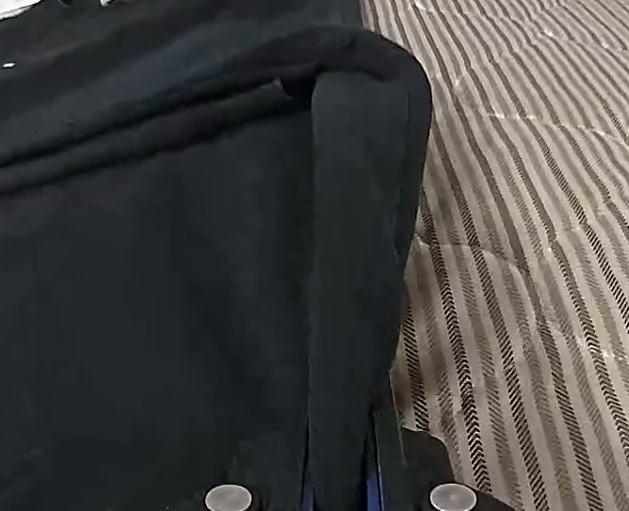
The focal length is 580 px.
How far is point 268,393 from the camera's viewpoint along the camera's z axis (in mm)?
188

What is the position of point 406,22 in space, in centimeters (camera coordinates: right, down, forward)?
(6.4, -16.6, 39.3)

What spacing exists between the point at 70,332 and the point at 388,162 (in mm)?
143

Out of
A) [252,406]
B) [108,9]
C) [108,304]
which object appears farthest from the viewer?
[108,9]

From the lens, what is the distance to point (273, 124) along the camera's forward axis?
290mm

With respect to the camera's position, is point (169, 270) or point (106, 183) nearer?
point (169, 270)

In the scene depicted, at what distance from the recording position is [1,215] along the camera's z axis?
10.76 inches

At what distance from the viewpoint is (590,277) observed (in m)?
0.209

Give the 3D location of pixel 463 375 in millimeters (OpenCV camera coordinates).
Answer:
(50, 41, 193)

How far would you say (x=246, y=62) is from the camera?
1.017 ft

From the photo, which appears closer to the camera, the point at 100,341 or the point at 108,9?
the point at 100,341

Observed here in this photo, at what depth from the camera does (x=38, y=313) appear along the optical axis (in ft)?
0.737

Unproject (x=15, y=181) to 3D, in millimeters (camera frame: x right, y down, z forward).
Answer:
(-161, -38, 285)

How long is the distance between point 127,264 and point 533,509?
7.08 inches

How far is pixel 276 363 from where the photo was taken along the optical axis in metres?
0.195

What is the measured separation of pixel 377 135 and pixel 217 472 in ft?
0.491

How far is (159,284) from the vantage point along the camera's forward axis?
0.229 metres

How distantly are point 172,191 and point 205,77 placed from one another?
0.267 feet

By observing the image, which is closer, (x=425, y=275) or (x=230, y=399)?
(x=230, y=399)

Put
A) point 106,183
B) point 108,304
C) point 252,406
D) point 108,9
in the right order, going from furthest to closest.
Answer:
point 108,9, point 106,183, point 108,304, point 252,406

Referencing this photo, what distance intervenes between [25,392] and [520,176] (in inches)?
8.99

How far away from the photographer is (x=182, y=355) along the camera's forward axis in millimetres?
204

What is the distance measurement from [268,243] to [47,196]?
0.129 meters
